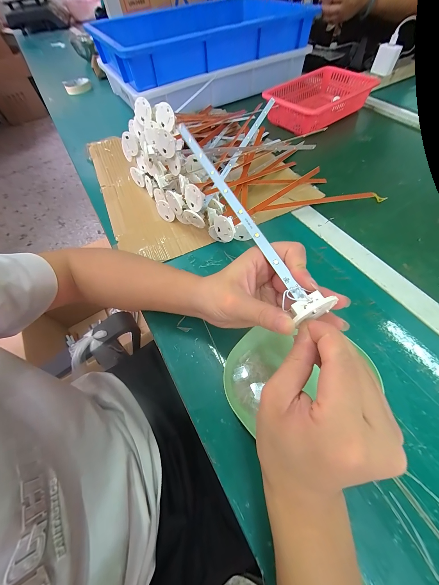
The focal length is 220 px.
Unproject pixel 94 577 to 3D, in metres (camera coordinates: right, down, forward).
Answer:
(-0.115, 0.264, 0.203)

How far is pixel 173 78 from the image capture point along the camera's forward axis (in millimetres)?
544

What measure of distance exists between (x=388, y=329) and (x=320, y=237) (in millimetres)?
166

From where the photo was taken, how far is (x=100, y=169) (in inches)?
20.27

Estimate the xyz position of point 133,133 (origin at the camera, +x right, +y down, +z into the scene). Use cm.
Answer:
(-17.3, -32.2, 44.4)

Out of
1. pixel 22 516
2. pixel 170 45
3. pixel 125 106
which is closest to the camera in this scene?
pixel 22 516

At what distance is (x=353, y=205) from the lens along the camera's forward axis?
40.0 centimetres

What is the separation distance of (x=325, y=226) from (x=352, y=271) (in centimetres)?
9.7

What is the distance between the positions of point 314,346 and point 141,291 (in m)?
0.20

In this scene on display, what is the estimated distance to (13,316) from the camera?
0.23 m

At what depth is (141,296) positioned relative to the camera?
0.888 ft

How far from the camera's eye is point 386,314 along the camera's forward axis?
11.17 inches

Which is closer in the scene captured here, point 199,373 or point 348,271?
point 199,373

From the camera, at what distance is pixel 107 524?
238mm

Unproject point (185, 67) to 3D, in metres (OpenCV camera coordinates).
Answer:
(-0.083, -0.546, 0.533)

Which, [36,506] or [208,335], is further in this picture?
[208,335]

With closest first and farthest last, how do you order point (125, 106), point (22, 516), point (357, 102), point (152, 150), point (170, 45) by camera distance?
point (22, 516), point (152, 150), point (170, 45), point (357, 102), point (125, 106)

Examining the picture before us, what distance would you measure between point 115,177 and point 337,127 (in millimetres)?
560

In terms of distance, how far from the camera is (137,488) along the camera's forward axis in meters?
0.30

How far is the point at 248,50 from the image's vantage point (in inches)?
22.59

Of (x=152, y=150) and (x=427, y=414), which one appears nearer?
(x=427, y=414)

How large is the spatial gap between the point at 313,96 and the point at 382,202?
18.06 inches

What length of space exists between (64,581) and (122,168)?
62.8 centimetres
